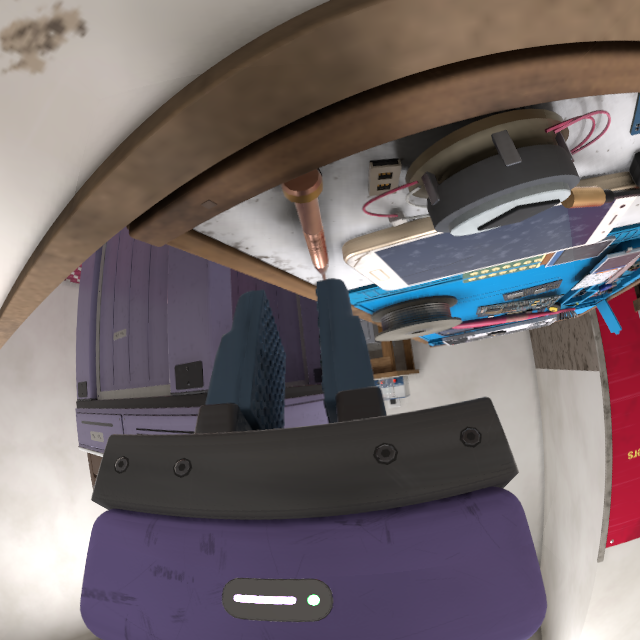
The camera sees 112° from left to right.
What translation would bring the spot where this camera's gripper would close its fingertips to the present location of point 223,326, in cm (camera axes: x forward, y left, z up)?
(39.8, 15.3, -1.0)

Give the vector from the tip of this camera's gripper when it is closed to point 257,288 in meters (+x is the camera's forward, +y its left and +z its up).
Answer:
(1.021, 0.216, 0.114)

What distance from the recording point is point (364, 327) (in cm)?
160.5

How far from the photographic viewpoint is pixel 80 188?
65mm

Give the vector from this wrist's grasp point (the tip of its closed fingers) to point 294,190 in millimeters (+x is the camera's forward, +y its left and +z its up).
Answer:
(-50, -2, 35)

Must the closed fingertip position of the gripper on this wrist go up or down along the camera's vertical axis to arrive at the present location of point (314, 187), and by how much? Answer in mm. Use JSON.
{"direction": "up", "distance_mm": 36}

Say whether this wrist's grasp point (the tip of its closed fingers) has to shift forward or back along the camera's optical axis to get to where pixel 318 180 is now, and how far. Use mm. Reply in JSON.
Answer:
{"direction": "back", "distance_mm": 49}

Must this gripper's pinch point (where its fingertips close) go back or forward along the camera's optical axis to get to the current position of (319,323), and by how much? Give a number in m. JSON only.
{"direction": "back", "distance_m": 0.031}

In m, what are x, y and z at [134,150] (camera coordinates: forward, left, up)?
(0.052, 0.037, 0.034)

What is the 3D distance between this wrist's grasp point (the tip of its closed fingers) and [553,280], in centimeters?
24.0

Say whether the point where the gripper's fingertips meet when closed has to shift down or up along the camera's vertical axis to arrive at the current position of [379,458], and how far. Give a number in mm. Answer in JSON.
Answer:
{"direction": "down", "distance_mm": 26}

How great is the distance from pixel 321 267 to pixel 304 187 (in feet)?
0.219

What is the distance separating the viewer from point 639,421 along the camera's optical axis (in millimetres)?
556

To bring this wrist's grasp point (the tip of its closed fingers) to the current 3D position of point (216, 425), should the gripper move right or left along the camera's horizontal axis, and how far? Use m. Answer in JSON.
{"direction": "left", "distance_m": 0.017}

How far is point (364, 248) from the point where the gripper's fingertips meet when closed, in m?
0.041

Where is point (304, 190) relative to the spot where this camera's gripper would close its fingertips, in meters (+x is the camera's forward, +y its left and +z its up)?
(-0.050, -0.004, 0.035)

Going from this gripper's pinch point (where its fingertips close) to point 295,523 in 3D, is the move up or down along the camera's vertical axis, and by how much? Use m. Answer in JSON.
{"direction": "down", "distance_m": 0.037}

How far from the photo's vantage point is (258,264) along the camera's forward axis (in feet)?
0.484
